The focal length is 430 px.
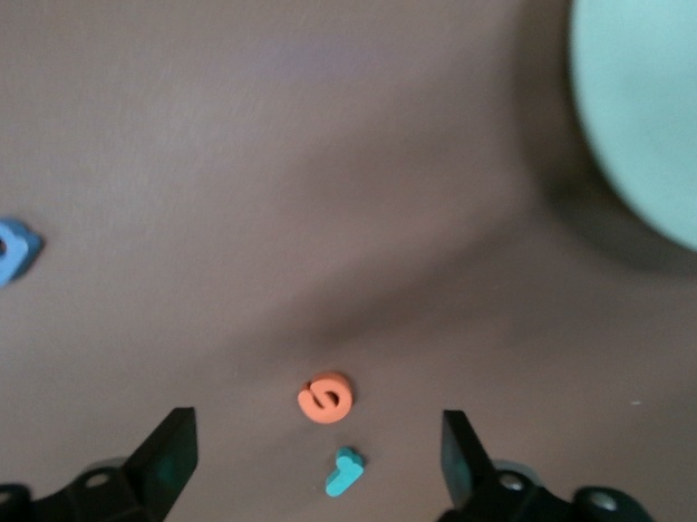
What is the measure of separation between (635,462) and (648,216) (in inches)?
5.86

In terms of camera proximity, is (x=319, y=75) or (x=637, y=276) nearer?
(x=319, y=75)

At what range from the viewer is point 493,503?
9.7 centimetres

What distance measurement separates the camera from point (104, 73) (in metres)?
0.184

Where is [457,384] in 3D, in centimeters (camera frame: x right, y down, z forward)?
(5.7, 6.4, 22.4)

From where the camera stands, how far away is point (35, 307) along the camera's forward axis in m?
0.211

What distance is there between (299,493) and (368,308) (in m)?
0.118

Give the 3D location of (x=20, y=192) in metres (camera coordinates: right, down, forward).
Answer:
(-0.150, -0.031, 0.197)

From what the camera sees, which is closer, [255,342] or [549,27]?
[549,27]

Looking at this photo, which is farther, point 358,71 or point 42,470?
point 42,470

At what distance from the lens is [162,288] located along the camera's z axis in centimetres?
20.9

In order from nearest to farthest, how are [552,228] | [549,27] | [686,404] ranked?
[549,27]
[552,228]
[686,404]

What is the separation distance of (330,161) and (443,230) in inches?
2.41

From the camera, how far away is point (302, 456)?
0.235 metres

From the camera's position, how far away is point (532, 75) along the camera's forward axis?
0.184 meters

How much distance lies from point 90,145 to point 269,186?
8.1cm

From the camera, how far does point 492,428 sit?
231 millimetres

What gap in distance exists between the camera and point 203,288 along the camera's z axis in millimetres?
209

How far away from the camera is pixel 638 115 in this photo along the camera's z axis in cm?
18.0

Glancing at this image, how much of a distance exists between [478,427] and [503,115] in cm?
16.0

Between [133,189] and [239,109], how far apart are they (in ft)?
0.200

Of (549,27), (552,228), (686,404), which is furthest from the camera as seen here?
(686,404)

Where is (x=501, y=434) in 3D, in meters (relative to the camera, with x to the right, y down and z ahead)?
(0.083, 0.094, 0.232)
